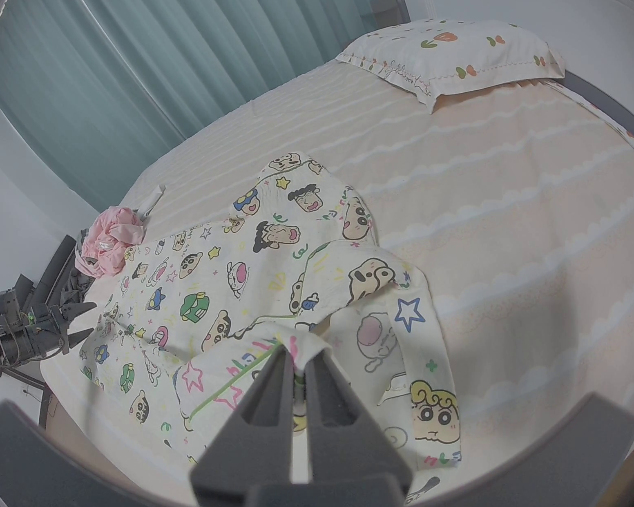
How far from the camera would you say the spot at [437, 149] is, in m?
0.245m

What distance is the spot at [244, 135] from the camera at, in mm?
581mm

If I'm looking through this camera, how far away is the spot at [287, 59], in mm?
993mm

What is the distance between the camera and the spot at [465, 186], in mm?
203mm

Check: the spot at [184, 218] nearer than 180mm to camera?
Nope

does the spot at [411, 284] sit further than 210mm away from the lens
Nope

